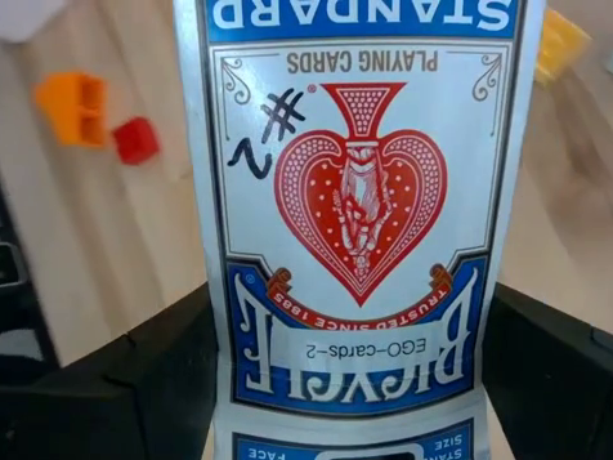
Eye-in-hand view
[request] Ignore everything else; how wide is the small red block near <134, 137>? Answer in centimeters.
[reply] 3.4 centimeters
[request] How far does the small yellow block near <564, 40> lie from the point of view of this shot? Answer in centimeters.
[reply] 26.0 centimeters
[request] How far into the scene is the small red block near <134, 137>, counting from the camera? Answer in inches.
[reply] 14.2 inches
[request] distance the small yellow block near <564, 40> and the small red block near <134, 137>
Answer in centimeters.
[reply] 33.0 centimeters
